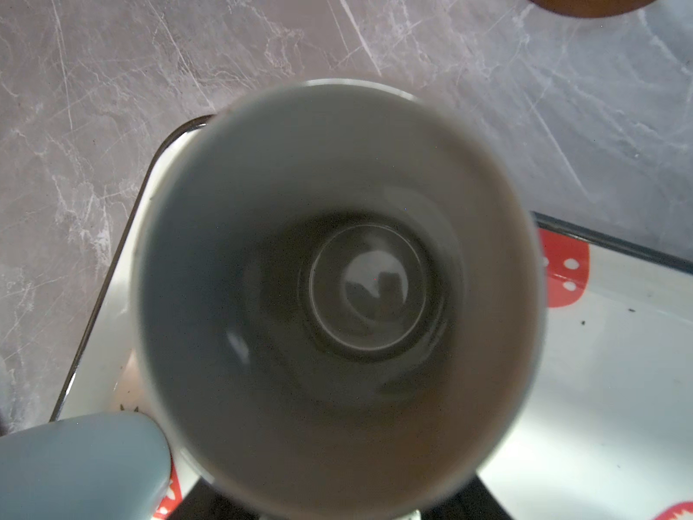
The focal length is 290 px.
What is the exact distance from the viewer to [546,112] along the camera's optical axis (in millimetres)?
163

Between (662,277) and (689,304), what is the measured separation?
1.7 cm

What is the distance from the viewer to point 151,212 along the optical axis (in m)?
0.06

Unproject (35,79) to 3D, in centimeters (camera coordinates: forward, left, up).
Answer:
(22.9, 25.2, 13.7)

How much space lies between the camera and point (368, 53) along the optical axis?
7.21 inches

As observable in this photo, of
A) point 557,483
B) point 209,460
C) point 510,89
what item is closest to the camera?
point 209,460

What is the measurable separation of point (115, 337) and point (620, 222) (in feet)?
0.98

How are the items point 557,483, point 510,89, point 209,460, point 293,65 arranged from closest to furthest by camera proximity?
point 209,460 < point 557,483 < point 510,89 < point 293,65

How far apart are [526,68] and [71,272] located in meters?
0.32

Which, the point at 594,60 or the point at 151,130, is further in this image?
the point at 151,130

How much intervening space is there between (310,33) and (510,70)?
12.8cm

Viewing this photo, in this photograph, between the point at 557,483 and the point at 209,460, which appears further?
the point at 557,483

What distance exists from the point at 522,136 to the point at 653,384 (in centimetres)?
13.0

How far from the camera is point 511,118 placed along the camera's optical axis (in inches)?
6.51

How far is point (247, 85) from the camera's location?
0.643 feet

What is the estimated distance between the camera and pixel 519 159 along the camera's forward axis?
0.534 ft

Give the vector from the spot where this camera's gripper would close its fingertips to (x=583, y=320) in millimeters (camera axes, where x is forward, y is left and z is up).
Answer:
(52, -120, 20)

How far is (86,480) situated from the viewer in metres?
0.13

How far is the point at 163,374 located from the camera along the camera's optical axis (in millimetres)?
62

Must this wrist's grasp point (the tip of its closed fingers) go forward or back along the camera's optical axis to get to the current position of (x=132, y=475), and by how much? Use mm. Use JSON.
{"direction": "forward", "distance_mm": 54}

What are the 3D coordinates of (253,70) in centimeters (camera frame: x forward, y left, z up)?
(19.6, 6.4, 12.2)

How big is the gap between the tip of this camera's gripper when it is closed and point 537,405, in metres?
0.11

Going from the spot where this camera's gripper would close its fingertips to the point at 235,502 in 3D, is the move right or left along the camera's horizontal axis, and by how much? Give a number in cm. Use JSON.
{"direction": "left", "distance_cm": 1.9}

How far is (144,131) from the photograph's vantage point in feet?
0.68

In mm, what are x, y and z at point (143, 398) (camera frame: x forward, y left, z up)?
(185, 128, -81)

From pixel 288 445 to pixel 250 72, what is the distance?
0.693ft

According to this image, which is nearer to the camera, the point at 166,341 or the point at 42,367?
the point at 166,341
